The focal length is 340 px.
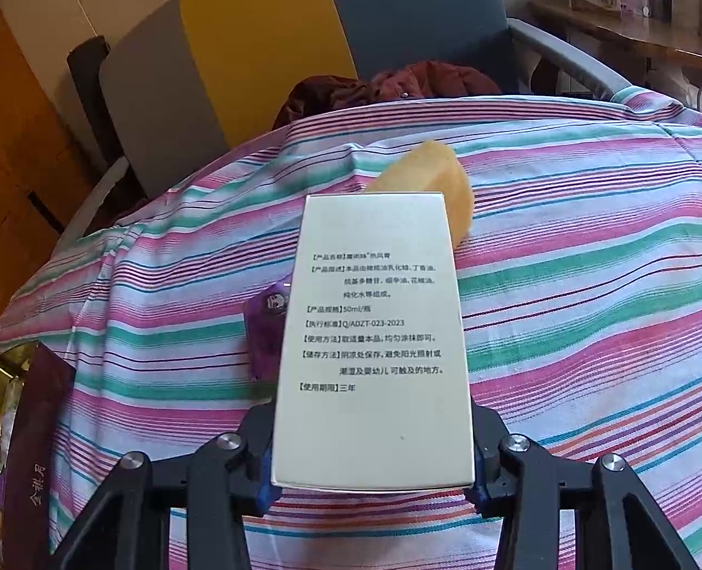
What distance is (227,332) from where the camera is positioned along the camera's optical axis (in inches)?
8.61

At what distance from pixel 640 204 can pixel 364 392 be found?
0.791 ft

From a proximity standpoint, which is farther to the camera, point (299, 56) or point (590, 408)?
point (299, 56)

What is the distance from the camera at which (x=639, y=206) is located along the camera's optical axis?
17.2cm

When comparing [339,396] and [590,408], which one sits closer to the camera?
[339,396]

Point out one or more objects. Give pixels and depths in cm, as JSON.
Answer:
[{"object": "purple wrapped candy", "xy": [266, 326], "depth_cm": 17.8}]

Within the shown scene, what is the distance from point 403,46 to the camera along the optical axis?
1.986ft

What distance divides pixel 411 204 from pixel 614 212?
0.172 meters

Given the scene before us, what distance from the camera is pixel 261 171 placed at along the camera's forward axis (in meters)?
0.327

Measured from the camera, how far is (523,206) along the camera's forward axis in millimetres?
204

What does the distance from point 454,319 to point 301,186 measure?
23.1 centimetres

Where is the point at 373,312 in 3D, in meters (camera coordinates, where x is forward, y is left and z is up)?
(0.094, -0.006, -0.008)

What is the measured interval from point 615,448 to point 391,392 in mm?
122

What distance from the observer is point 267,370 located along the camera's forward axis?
17.7 cm

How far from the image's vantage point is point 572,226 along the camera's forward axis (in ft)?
0.600

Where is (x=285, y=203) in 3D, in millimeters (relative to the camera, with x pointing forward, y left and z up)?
(283, 57, 70)

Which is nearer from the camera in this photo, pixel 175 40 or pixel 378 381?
pixel 378 381

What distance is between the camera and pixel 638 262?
5.95 inches
